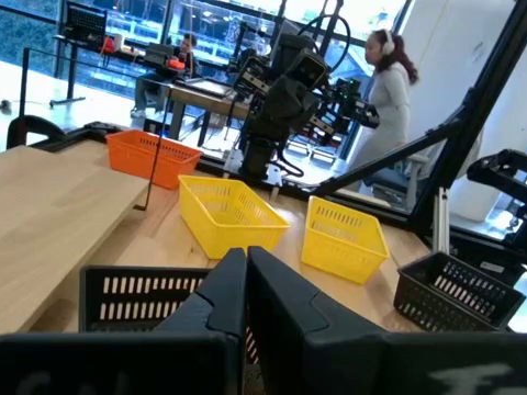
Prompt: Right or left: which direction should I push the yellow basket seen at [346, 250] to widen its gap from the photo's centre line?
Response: Right.

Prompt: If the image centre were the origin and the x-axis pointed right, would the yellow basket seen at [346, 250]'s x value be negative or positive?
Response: Positive.

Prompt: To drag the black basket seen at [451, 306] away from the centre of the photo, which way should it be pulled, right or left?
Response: Right.

